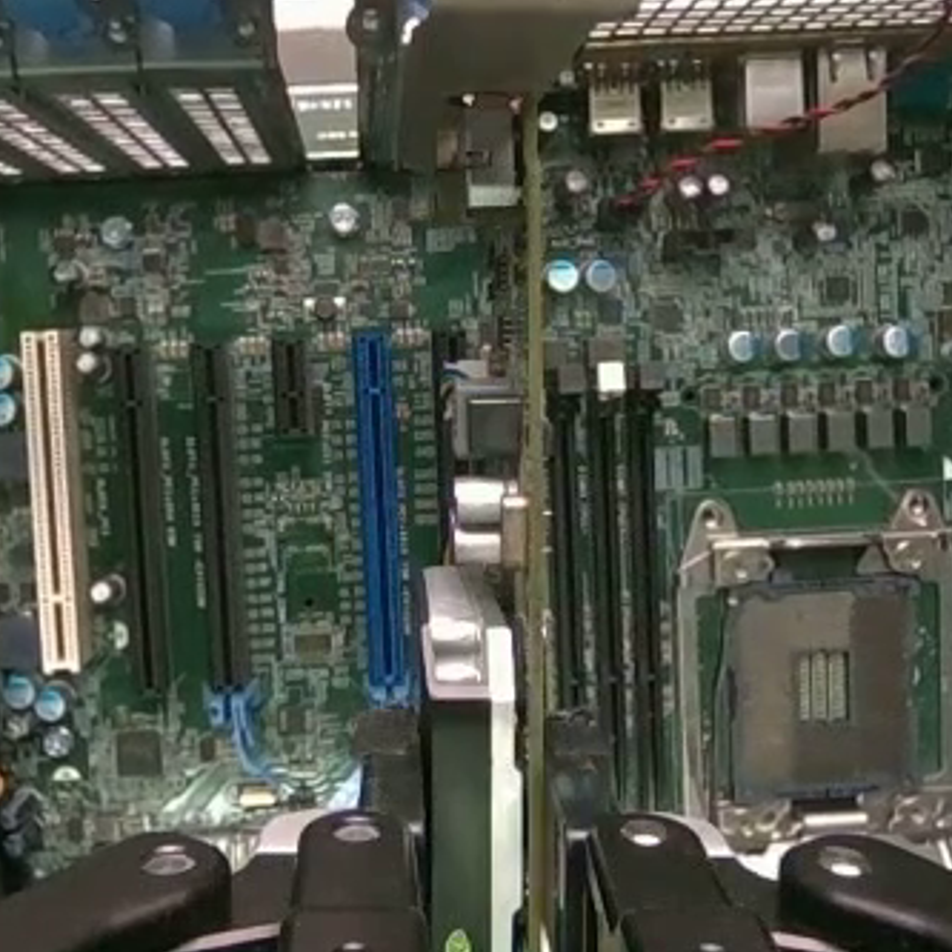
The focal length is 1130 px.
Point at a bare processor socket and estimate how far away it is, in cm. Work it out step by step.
Pixel: (819, 673)
Edges: (817, 584), (817, 796)
Size in pixels = 796 − 584 = 212 px
Real size ≈ 5.7 cm
Depth = focal length × real size / size in pixels = 1130 × 5.7 / 212 = 30.4 cm
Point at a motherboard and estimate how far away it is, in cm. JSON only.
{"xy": [787, 390], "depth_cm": 29.5}
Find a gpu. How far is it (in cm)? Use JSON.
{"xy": [476, 804], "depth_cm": 13.1}
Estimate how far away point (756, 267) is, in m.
0.294
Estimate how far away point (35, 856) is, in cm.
29.1
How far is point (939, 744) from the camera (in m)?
0.300
